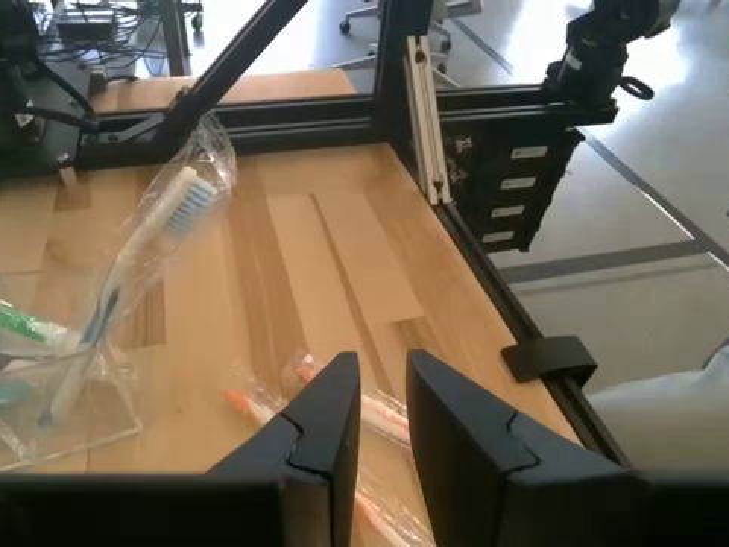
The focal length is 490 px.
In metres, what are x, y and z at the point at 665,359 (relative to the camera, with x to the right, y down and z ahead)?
(0.859, 0.246, 1.431)

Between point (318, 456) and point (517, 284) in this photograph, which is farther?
point (517, 284)

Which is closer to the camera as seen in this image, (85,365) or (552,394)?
(85,365)

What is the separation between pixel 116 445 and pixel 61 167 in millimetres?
265

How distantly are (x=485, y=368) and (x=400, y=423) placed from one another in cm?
7.4

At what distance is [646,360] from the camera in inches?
55.87

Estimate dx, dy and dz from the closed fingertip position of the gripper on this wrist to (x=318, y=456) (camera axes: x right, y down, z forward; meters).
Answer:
(-0.011, 0.003, -0.049)

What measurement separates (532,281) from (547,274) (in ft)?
0.24

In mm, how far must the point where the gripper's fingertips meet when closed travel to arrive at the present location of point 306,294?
252

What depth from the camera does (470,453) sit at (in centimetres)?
6.9

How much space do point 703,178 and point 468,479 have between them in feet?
8.45

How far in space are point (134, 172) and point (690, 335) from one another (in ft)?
5.31

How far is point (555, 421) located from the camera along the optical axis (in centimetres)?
30.1

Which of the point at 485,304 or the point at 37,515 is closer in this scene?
the point at 37,515

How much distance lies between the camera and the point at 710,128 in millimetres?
2496

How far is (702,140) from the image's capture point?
239.9cm

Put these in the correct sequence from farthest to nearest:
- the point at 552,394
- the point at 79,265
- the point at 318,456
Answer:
the point at 79,265 > the point at 552,394 > the point at 318,456

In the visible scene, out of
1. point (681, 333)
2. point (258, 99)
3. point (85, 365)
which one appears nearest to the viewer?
point (85, 365)

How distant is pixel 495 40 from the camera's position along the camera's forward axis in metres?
3.00

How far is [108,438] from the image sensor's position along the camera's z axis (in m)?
0.26

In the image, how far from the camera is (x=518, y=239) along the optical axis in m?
0.67

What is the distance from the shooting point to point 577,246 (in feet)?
5.74

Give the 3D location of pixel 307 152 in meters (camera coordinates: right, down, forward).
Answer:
(-0.057, -0.120, 0.489)

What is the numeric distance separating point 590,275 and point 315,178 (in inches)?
56.42

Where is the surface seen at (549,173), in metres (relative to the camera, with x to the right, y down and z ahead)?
(0.220, -0.119, 0.598)

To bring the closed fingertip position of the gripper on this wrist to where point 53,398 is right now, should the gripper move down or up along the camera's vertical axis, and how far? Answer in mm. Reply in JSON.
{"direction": "down", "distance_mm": 45}

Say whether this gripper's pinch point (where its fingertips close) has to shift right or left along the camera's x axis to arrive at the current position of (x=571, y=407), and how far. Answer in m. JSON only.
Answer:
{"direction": "right", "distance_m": 0.123}
